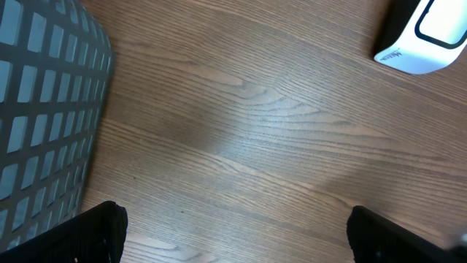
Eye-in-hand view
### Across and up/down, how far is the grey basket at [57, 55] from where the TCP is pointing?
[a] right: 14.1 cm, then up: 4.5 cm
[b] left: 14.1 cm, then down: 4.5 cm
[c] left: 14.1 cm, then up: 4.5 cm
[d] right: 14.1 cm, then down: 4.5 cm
c

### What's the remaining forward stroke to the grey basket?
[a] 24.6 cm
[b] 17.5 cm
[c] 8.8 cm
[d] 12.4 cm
d

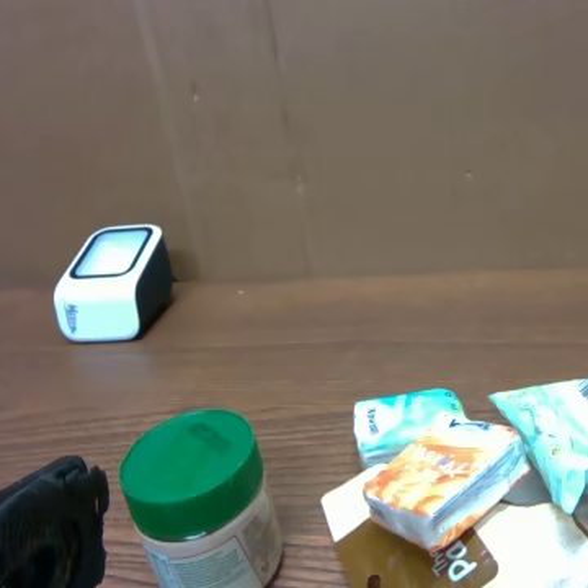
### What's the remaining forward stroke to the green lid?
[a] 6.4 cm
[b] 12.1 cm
b

